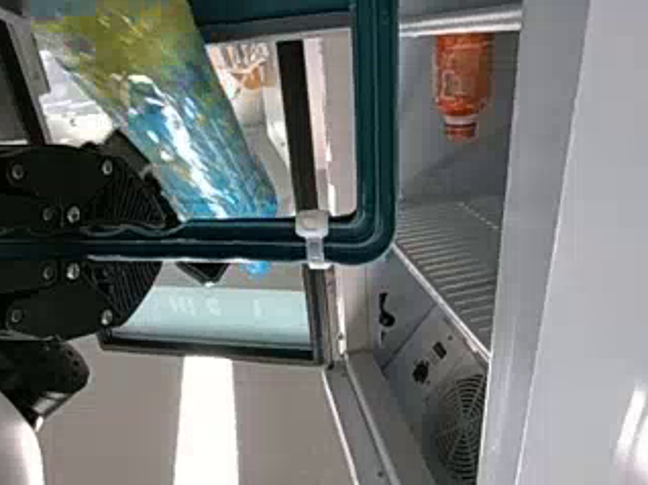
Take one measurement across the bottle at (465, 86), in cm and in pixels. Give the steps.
Physical size ~ 6.1 cm
Edges: (435, 86), (490, 86)
Size in pixels = 490 - 435 = 55 px
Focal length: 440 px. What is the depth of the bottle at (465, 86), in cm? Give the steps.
Depth = focal length * physical size / size in pixels = 440 * 6.1 / 55 = 48.8 cm
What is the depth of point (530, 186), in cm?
21.9
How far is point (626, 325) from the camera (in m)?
0.211
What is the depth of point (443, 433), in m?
0.695
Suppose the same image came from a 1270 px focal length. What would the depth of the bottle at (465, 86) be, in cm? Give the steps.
Depth = focal length * physical size / size in pixels = 1270 * 6.1 / 55 = 140.9 cm
